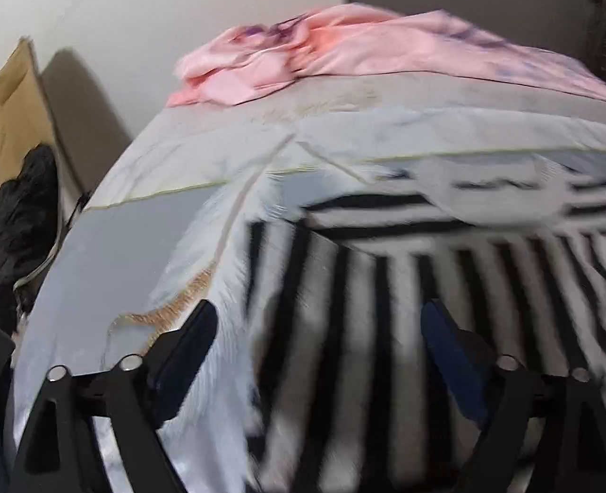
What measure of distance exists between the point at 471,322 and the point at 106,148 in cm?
117.4

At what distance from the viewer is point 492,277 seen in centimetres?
14.6

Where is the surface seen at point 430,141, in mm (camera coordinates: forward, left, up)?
(266, -131, 108)

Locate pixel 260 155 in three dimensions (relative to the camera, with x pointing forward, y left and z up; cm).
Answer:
(31.0, 4.7, 10.1)

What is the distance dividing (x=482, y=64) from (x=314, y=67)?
0.28 metres

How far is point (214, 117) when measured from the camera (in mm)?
420

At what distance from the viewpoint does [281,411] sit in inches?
4.82

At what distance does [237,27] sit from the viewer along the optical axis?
16.86 inches

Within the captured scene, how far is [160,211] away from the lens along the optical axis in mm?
289

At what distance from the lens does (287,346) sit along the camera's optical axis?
142 mm

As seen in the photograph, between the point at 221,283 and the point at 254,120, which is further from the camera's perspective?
the point at 254,120

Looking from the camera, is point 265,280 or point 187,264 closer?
point 265,280

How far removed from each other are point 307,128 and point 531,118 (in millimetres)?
296

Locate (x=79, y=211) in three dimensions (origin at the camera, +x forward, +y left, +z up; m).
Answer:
(0.692, 0.688, 0.092)

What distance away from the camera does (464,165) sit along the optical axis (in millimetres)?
228

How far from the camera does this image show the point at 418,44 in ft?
1.20

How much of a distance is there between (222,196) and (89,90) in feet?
2.89

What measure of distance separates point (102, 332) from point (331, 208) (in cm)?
22.5

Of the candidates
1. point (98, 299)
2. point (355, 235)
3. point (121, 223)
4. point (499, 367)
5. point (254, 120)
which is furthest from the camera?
point (254, 120)

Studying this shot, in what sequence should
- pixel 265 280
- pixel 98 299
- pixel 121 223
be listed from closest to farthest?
pixel 265 280 → pixel 98 299 → pixel 121 223

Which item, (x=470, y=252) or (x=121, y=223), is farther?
(x=121, y=223)

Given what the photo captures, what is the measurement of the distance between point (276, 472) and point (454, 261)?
6.08 inches

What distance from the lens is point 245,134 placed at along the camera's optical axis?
0.35 meters
